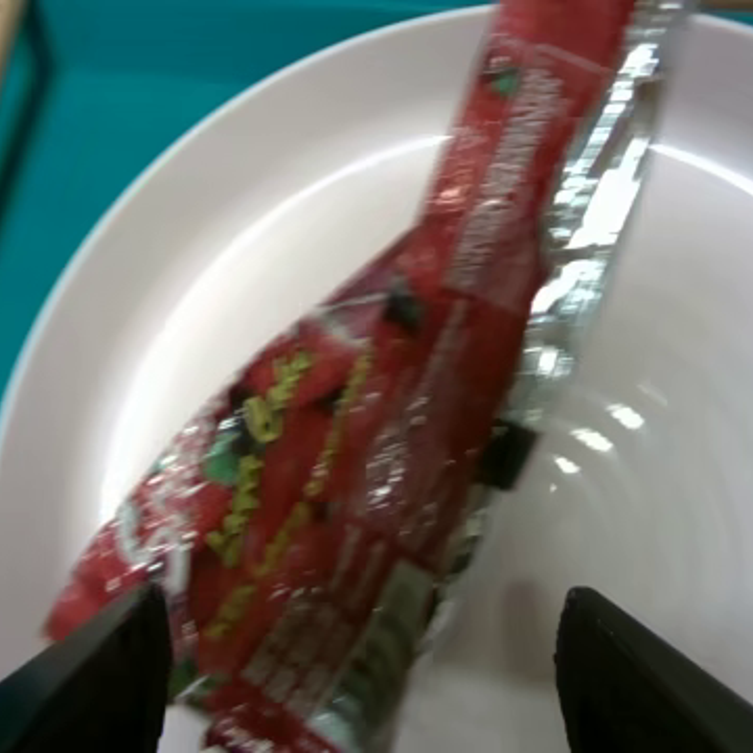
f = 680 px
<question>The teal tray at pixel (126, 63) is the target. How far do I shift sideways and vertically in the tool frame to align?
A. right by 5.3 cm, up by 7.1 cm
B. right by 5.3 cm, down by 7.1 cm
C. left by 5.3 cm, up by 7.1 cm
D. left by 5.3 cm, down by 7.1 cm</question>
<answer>C</answer>
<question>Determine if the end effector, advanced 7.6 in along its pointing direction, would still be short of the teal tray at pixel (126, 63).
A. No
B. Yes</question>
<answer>A</answer>
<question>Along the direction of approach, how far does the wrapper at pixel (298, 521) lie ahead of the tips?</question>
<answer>2.0 cm</answer>
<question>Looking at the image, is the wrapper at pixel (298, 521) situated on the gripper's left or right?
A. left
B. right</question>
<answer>A</answer>
